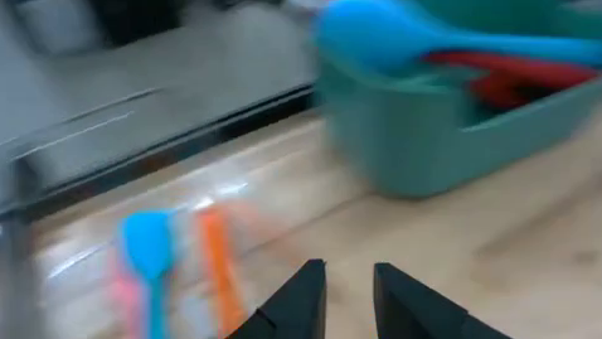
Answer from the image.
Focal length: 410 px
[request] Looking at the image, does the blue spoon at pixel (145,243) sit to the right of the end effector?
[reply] no
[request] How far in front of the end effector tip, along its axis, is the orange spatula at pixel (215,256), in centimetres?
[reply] about 19.0 centimetres
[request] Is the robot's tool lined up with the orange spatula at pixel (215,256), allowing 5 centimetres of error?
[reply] no
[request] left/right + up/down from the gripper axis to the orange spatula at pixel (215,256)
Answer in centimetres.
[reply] left by 8.6 centimetres, down by 9.0 centimetres
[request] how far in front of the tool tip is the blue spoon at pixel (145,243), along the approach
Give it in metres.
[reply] about 0.192 metres
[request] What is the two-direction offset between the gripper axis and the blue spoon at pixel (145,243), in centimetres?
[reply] left by 14.1 centimetres, down by 8.0 centimetres
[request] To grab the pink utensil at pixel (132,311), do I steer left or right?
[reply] left
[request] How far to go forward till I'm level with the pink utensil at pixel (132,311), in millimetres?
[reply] about 153 millimetres
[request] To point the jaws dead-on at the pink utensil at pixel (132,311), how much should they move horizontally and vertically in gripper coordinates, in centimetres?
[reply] left by 14.0 centimetres, down by 11.6 centimetres
